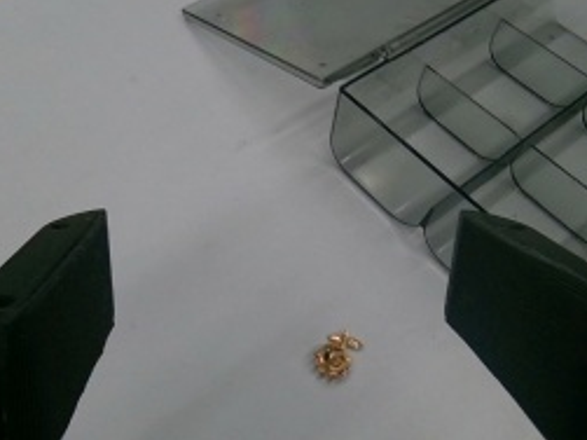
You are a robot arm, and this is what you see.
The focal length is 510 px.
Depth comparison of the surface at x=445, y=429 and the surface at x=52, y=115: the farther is the surface at x=52, y=115.
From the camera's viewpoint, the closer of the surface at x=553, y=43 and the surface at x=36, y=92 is the surface at x=36, y=92.
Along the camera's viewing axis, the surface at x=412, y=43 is 240 mm out.
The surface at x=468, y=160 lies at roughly 263 mm from the camera.
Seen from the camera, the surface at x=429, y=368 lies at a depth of 207 mm.
